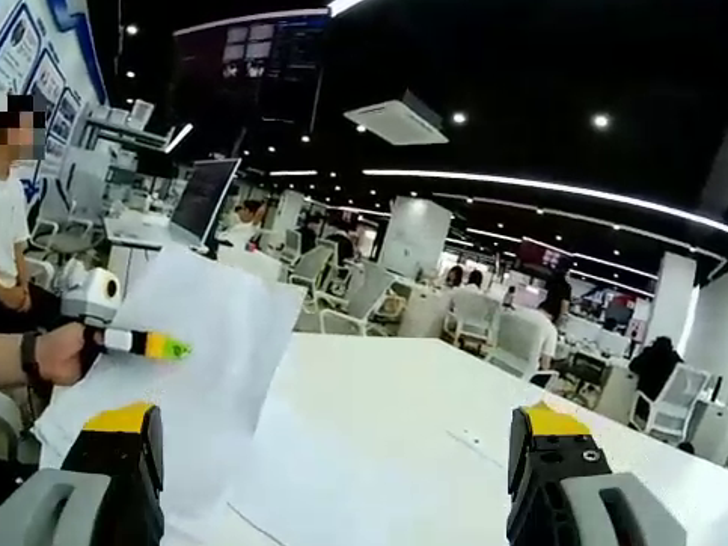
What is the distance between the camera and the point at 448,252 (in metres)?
5.471

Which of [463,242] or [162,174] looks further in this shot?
[463,242]

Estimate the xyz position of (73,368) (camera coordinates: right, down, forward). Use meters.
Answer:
(-0.341, 0.117, 0.243)

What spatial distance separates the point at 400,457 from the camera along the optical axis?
38.7cm

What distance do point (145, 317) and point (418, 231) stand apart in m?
5.259

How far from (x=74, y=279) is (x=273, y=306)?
0.261 meters

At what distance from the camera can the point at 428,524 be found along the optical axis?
0.855ft

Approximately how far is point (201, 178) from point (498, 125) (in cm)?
340.7

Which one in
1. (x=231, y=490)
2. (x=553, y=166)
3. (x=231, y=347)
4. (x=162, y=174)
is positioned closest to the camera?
(x=231, y=490)

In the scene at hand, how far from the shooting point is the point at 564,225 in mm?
4954

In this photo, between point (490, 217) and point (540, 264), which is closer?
point (540, 264)

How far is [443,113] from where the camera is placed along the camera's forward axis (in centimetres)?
331.1

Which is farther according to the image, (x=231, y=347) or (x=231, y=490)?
(x=231, y=347)

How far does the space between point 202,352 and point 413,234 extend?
5236mm

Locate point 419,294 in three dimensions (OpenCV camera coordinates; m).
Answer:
(0.668, 0.261, 3.753)

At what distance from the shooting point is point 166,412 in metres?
0.258

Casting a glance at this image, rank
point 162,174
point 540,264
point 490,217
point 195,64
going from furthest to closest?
point 490,217 → point 162,174 → point 540,264 → point 195,64

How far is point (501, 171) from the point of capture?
4.181 m

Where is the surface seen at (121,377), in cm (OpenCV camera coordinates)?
(-26.8, 12.0, 26.4)

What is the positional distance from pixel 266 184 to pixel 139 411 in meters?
5.765

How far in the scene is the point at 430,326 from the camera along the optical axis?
3.738 metres

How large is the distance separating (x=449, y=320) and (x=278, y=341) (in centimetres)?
364.3

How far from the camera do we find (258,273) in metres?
2.161
